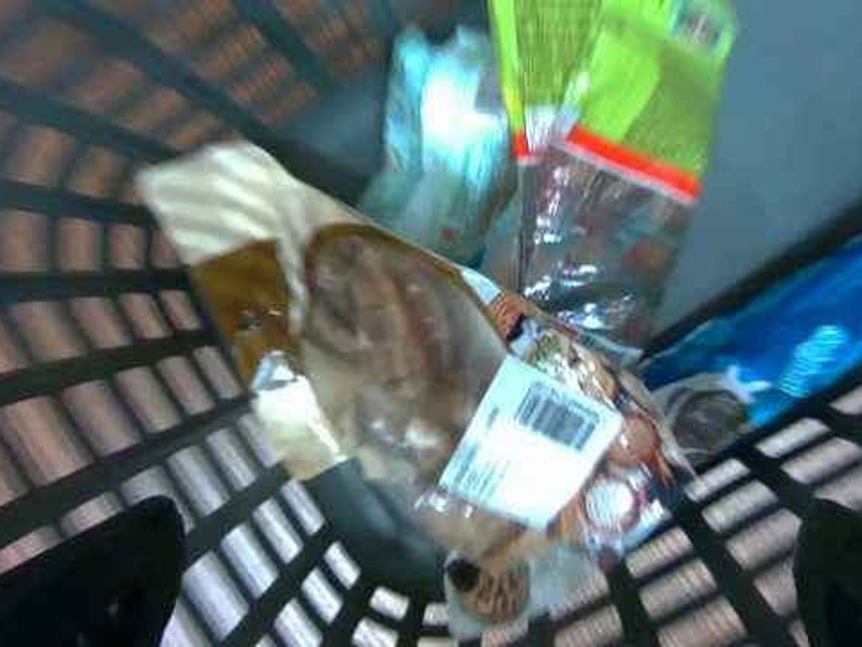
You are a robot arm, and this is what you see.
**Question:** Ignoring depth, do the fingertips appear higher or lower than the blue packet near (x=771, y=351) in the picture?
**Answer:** Lower

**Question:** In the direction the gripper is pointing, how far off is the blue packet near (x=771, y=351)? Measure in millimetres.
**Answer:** Around 135 mm

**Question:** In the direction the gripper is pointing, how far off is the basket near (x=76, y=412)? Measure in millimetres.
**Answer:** Around 85 mm

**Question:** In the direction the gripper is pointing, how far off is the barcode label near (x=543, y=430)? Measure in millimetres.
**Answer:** Around 85 mm

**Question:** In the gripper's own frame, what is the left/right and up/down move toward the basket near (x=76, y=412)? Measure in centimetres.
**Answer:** 13.0 cm left and 3.5 cm down

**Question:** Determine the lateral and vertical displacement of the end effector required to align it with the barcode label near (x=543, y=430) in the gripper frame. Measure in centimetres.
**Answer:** 2.1 cm right and 4.2 cm down

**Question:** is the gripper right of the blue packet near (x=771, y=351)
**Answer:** No

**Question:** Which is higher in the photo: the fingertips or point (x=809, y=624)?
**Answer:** The fingertips

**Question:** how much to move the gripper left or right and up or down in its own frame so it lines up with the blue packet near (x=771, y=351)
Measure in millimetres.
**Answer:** 118 mm right and 40 mm down

